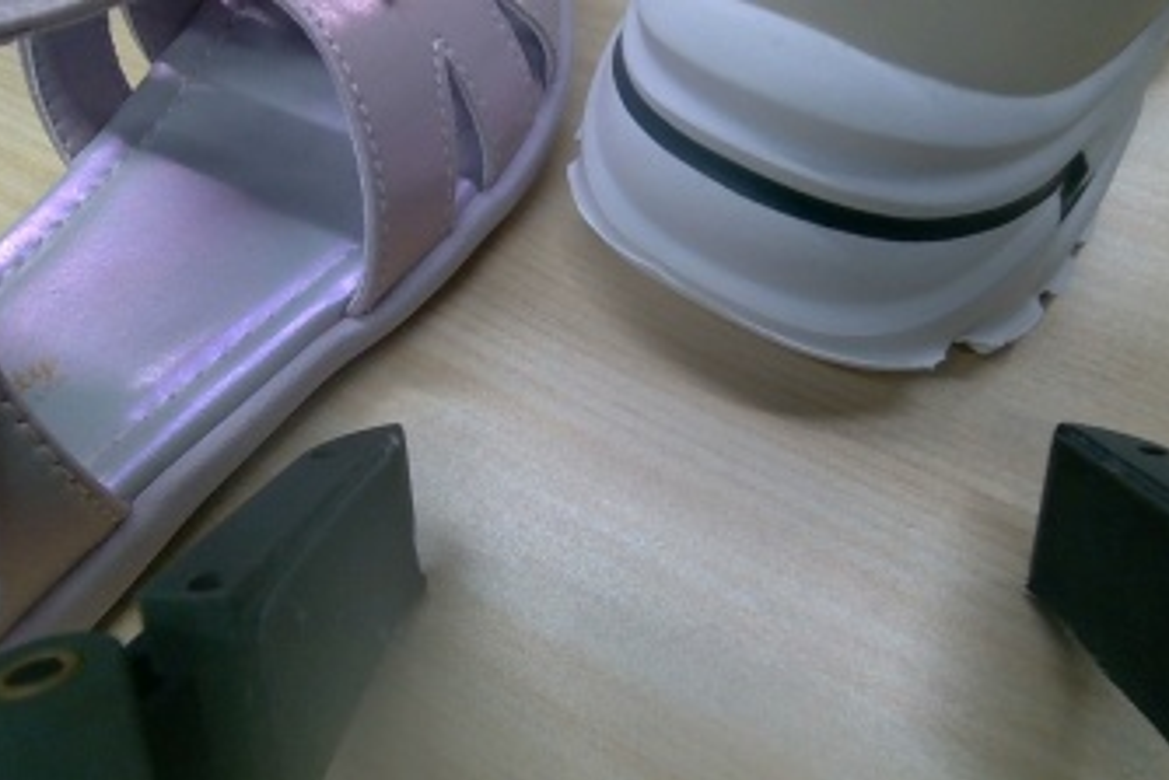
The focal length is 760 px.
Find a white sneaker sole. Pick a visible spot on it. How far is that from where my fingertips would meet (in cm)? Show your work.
Where the fingertips would meet: at (717, 463), depth ≈ 11.2 cm
White sneaker sole: at (859, 159), depth ≈ 8.6 cm
Ahead = object depth − fingertip depth = 8.6 − 11.2 = -2.6 cm
Right of the fingertips ≈ 1.4 cm
Down from the fingertips ≈ -3.6 cm
Distance = √(ahead² + right² + down²) = √((-2.6)² + 1.4² + (-3.6)²) = 4.7 cm
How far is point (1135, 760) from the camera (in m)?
0.09
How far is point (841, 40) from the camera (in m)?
0.08
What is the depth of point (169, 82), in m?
0.13
